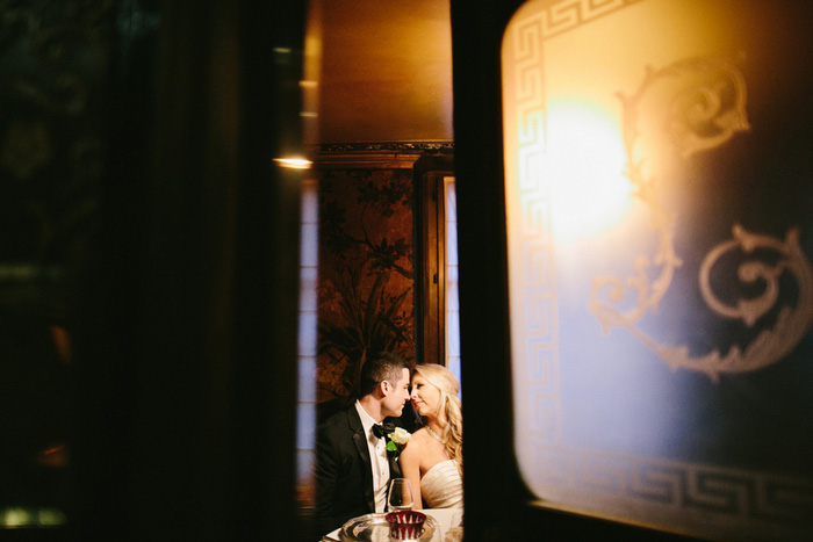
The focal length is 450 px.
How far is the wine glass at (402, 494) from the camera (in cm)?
154.2
